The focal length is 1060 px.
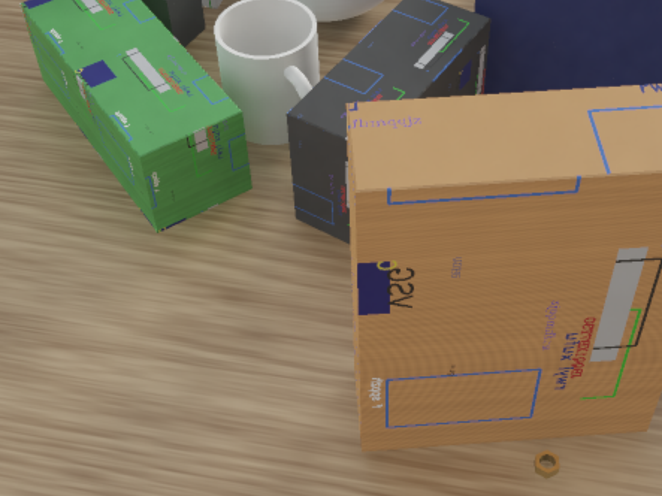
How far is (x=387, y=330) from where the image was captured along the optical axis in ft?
1.697

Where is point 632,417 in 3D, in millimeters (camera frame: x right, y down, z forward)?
(169, 95, 591)

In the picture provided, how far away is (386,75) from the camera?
67.2 cm

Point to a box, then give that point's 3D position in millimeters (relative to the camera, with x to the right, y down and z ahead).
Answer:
[139, 99], at (-125, -97, 701)

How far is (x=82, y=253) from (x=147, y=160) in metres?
0.086

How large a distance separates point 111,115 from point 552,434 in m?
0.340

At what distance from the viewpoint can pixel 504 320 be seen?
1.694 ft

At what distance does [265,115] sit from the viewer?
0.752 m

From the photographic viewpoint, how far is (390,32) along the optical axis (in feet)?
2.300

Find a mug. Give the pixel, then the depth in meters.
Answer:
(269, 75), 0.725 meters

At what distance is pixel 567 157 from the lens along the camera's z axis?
452 mm

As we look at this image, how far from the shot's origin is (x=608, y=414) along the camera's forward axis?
0.587 m

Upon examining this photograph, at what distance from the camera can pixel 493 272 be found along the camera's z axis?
0.488 m

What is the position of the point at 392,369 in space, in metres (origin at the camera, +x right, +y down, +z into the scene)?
(0.031, 0.062, 0.542)
